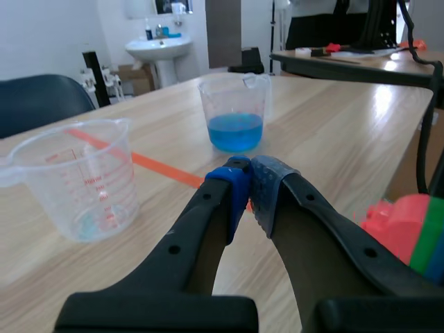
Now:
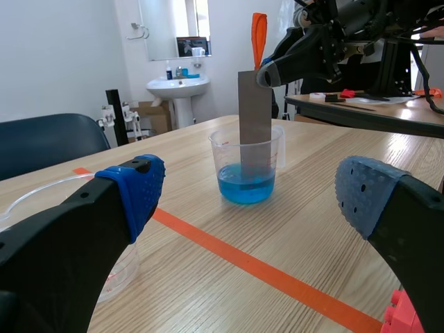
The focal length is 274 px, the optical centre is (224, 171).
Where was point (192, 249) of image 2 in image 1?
[187, 191]
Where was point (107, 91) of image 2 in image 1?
[84, 54]
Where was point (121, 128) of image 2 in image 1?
[103, 94]
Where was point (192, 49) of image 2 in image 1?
[172, 5]
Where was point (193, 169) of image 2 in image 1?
[183, 124]
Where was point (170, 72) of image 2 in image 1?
[150, 31]
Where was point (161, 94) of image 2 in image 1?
[141, 55]
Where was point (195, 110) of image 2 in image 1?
[179, 72]
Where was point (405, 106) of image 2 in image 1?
[389, 58]
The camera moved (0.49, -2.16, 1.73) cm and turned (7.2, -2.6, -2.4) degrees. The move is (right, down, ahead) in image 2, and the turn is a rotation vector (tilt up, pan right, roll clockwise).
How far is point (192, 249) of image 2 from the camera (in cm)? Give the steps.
In image 1: (187, 191)
Lens distortion: small
With the camera's turn undone = (187, 191) rotated by (-7.2, 2.6, 2.4) degrees = (198, 225)
Disparity in y = 225 - 249 = -24 px
Pixels from centre = 225 - 171 = 54 px
Depth = (focal length · move down - pixels from centre · move ahead) / disparity = (274 · (-2.16) - 54 · 1.73) / (-24) = (-591.84 - 93.42) / (-24) = -685.26 / (-24) = 28.6 cm
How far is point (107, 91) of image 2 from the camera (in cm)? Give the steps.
In image 1: (84, 54)
Lens distortion: small
With the camera's turn undone = (84, 54) rotated by (-7.2, 2.6, 2.4) degrees = (109, 90)
Disparity in x = 109 - 107 = 2 px, too small to triangulate
Depth by eye ≈ 174.0 cm
